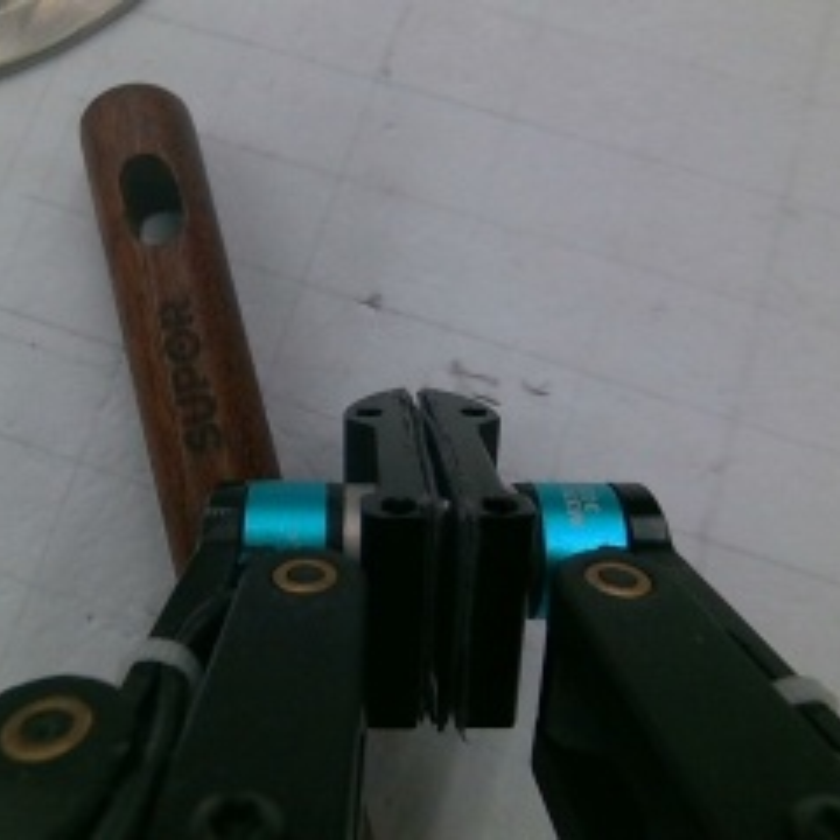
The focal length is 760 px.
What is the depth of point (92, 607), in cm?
11.5
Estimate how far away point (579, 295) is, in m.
0.12
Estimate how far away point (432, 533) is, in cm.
7.4
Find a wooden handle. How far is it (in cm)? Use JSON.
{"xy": [208, 439], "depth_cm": 10.5}
